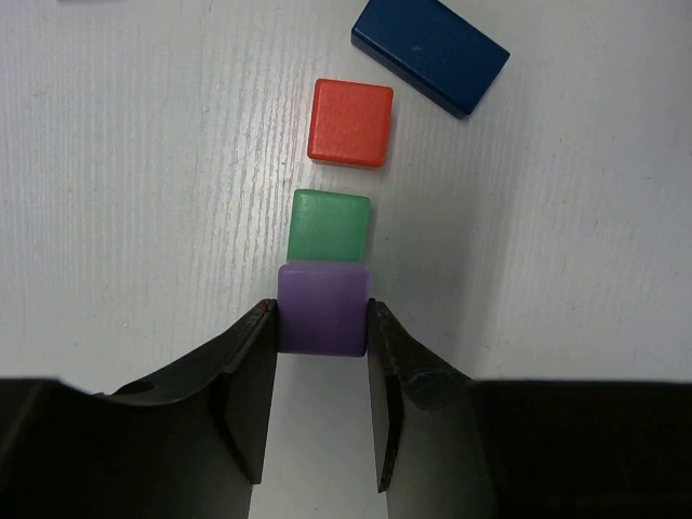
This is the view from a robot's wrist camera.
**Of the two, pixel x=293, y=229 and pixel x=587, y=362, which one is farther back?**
Pixel x=587, y=362

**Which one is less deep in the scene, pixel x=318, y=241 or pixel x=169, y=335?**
Pixel x=318, y=241

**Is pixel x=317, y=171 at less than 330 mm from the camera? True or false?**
True

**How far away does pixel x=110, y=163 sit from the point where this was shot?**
192 mm

